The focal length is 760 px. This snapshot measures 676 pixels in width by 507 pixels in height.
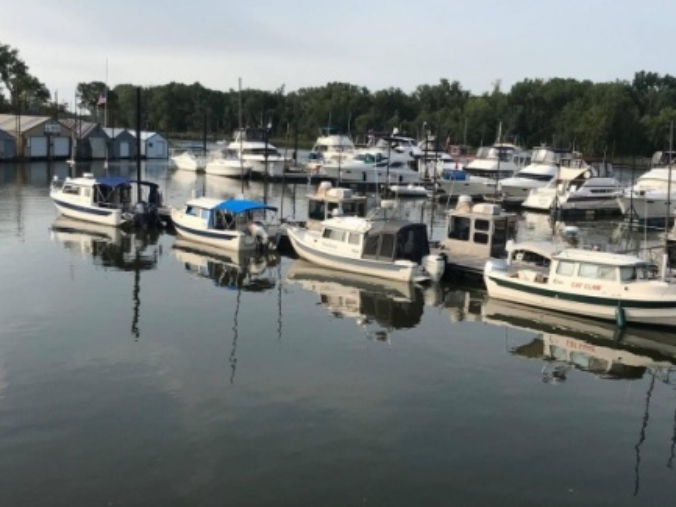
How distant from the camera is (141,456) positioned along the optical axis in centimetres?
1502

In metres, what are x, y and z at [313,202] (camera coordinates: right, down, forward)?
(-1.41, -2.93, 43.55)

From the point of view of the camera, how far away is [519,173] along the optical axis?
70.7m

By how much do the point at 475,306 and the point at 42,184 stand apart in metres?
52.1

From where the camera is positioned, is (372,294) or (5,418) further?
(372,294)

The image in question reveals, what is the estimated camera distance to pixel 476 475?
1458 cm

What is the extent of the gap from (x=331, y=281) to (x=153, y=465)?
18666 mm

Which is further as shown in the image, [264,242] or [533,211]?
[533,211]

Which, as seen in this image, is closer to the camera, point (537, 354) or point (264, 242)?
point (537, 354)

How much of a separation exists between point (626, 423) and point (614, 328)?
346 inches

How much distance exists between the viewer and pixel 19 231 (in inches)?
1673

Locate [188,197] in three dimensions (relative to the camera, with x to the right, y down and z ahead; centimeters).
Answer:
(-1273, -478, 6560)

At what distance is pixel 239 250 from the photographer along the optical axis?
38.0 meters

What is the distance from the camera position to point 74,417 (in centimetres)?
1686

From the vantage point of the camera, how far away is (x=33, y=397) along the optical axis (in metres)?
18.0

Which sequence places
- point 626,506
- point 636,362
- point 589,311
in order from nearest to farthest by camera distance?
point 626,506
point 636,362
point 589,311

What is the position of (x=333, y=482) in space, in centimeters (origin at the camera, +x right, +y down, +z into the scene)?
(-8, 425, 1413)

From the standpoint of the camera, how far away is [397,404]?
1815 centimetres

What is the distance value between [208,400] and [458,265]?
17.3 m

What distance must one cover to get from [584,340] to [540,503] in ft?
38.9

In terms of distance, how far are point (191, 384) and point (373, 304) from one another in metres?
11.1

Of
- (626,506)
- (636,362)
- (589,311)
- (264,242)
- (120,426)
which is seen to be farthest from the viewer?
(264,242)

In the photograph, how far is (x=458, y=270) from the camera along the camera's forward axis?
33.2 meters
